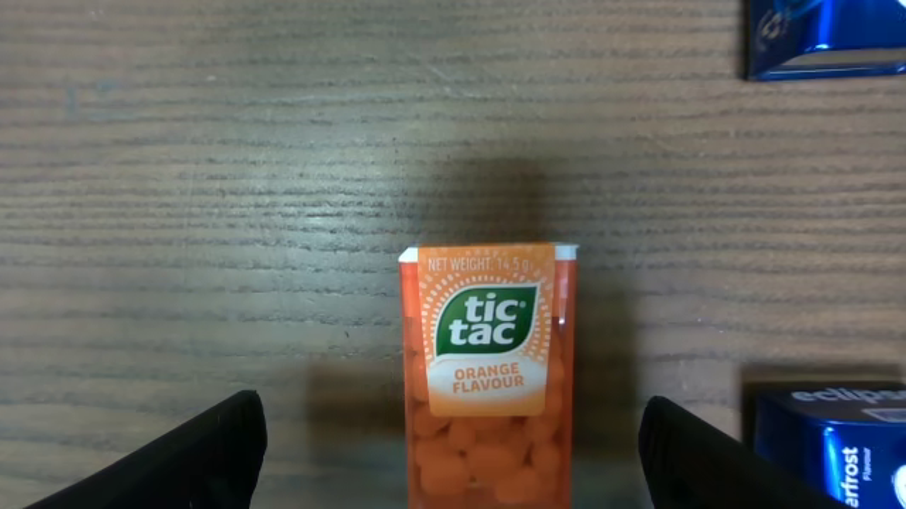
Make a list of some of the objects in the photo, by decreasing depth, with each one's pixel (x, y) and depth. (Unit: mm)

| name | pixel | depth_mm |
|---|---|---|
| blue eclipse mint box | [789, 38] | 92 |
| blue eclipse mint box | [847, 441] | 88 |

